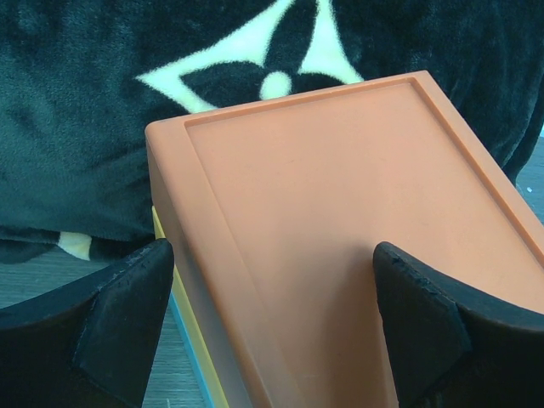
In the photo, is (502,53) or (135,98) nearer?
(135,98)

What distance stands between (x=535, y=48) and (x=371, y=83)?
17.0cm

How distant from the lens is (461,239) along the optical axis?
0.16 m

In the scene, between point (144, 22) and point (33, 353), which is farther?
point (144, 22)

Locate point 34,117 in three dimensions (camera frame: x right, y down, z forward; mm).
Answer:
(-133, -48, 205)

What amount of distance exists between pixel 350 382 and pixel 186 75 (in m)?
0.18

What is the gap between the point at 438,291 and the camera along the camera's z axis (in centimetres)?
9.1

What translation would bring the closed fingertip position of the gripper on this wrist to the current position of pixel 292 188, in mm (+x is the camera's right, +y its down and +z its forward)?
(10, -25, 2)

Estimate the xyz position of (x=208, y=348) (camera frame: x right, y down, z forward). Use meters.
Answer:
(-0.027, 0.062, 0.157)

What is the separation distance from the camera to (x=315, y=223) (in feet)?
0.48

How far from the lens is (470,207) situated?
16.7 cm

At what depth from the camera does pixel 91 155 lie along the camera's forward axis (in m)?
0.22

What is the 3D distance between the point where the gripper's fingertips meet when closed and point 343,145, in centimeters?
5.9

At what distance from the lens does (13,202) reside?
0.777 feet

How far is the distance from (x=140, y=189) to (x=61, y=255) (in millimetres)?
127

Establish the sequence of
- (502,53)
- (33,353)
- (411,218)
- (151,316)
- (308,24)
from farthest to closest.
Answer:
(502,53) > (308,24) > (411,218) > (151,316) > (33,353)

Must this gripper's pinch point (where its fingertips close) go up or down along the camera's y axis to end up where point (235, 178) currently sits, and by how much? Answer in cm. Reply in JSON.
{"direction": "up", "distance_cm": 2.9}

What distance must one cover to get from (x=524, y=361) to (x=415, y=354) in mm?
48

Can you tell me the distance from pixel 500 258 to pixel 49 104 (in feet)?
0.79

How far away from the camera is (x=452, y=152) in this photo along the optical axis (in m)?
0.18

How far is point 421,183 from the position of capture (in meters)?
0.17

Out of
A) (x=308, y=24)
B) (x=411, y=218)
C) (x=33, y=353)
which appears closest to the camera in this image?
(x=33, y=353)

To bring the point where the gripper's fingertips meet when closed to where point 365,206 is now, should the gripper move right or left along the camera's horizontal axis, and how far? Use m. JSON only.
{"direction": "right", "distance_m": 0.041}

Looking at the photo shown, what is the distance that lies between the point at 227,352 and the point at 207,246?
0.04m

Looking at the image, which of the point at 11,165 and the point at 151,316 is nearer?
the point at 151,316

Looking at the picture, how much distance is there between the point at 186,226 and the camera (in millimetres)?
134

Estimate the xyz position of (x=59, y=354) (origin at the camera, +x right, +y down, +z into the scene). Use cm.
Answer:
(-4.2, 3.0, 7.2)
